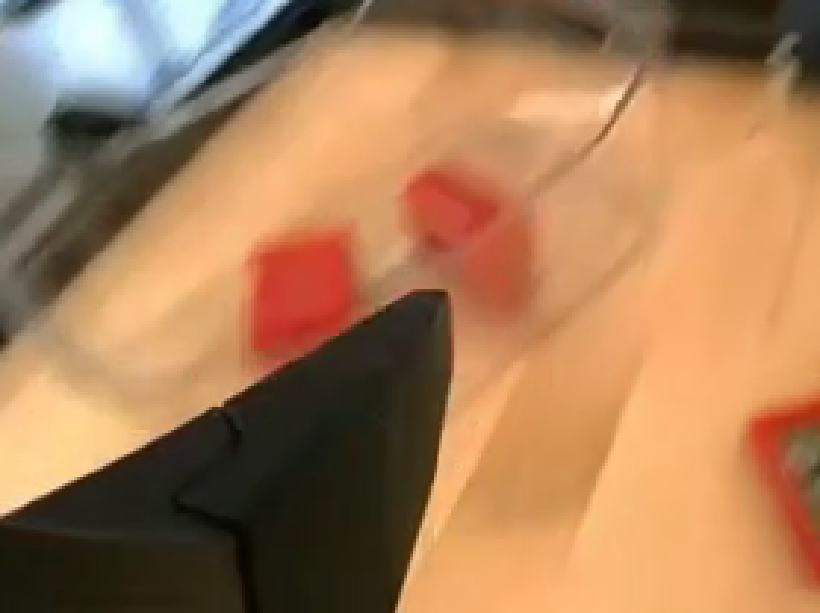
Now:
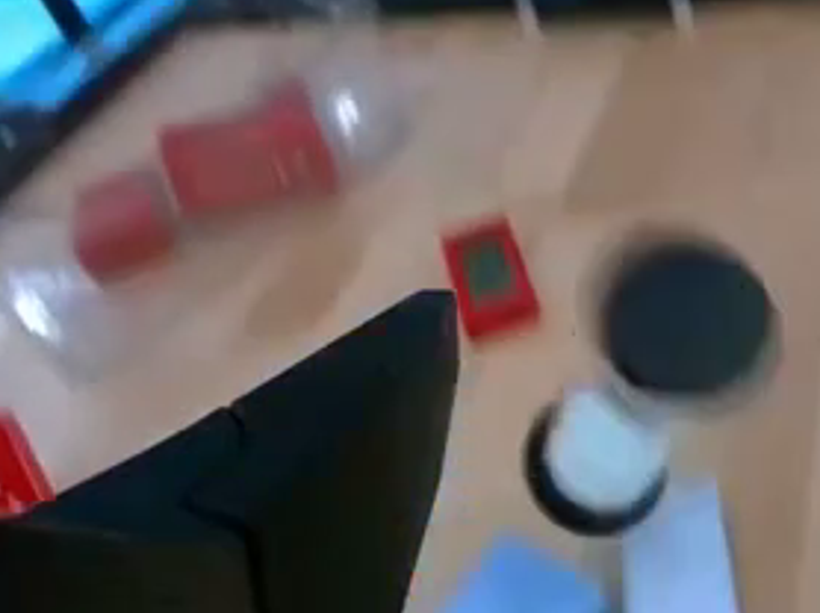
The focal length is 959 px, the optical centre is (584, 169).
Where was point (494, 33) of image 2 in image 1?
[732, 89]
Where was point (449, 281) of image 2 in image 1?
[762, 478]
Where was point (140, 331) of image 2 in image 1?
hidden
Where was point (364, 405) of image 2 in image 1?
on the gripper
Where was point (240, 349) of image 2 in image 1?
[478, 535]
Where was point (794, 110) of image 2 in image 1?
out of view
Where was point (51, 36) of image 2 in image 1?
out of view
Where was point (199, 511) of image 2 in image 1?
on the gripper
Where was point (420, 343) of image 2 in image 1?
on the gripper
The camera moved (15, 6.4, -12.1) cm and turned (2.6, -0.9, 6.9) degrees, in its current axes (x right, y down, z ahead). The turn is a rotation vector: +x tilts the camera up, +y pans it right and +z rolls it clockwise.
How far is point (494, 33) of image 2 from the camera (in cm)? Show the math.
In image 1: (732, 89)
Lens distortion: small
Corrected for the turn = (732, 89) rotated by (-2.6, 0.9, -6.9) degrees = (739, 114)
Disparity in x = 739 - 494 = 245 px
Pixels from centre = 739 - 584 = 155 px
Depth = (focal length · move right - pixels from centre · move ahead) / disparity = (959 · 15 - 155 · (-12.1)) / 245 = (14385 - (-1875.5)) / 245 = 16260.5 / 245 = 66.4 cm
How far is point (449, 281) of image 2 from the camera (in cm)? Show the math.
In image 1: (762, 478)
Lens distortion: small
Corrected for the turn = (762, 478) rotated by (-2.6, 0.9, -6.9) degrees = (820, 503)
Disparity in x = 820 - 449 = 371 px
Pixels from centre = 820 - 584 = 236 px
Depth = (focal length · move right - pixels from centre · move ahead) / disparity = (959 · 15 - 236 · (-12.1)) / 371 = (14385 - (-2855.6)) / 371 = 17240.6 / 371 = 46.5 cm
